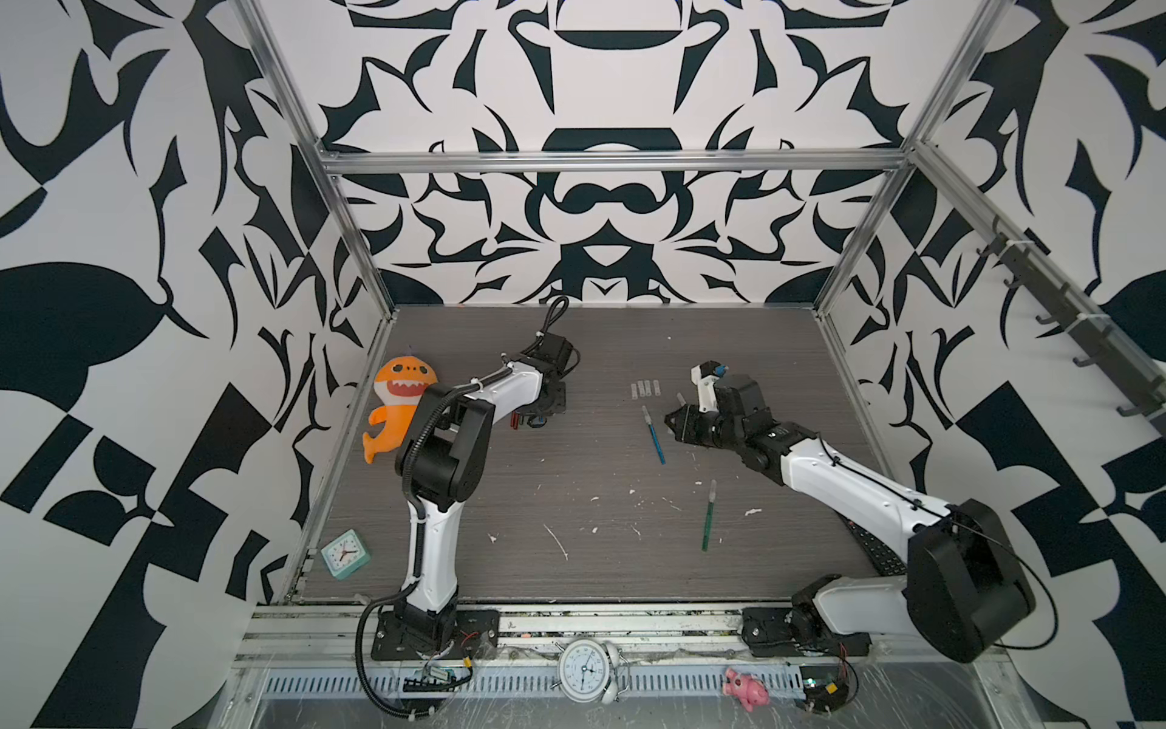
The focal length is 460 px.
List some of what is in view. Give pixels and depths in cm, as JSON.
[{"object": "green knife", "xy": [712, 495], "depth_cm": 89.7}, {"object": "white alarm clock", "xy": [588, 667], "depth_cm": 68.9}, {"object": "black corrugated cable", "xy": [409, 583], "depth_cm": 63.4}, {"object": "blue knife", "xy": [657, 444], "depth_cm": 97.6}, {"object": "pink pig toy", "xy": [746, 687], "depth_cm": 68.9}, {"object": "small teal square clock", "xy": [346, 555], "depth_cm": 81.4}]
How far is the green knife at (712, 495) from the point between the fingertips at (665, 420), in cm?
18.1
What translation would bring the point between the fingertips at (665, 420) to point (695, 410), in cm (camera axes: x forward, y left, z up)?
-9.7, -3.4, 3.0
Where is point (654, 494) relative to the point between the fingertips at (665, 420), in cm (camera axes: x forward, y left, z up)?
3.9, 1.4, -15.2
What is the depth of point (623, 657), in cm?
73.3
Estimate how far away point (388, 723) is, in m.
0.686
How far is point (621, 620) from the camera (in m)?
0.775
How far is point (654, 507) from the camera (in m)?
0.895
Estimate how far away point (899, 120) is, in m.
0.898
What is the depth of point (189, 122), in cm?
70.0
